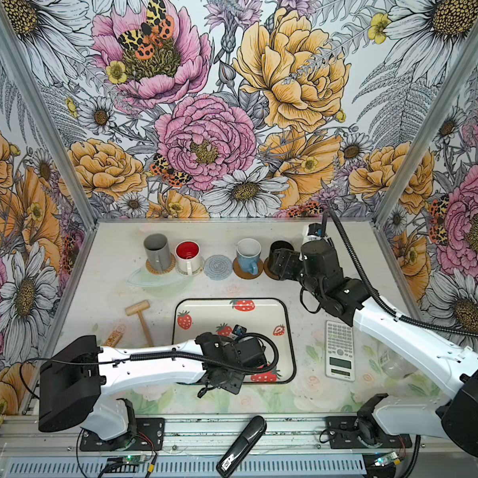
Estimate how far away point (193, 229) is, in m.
1.233
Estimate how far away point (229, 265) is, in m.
1.093
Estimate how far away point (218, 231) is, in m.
1.233
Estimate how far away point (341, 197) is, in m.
1.214
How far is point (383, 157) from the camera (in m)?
1.076
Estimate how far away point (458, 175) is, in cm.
87.2
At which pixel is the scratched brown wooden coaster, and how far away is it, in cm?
(266, 264), 108.9 cm
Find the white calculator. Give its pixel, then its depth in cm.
(340, 358), 86.5 cm
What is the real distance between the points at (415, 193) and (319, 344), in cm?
64.1
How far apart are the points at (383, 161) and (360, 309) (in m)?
0.766
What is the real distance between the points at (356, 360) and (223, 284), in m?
0.466
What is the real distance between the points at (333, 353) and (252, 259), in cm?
37.0
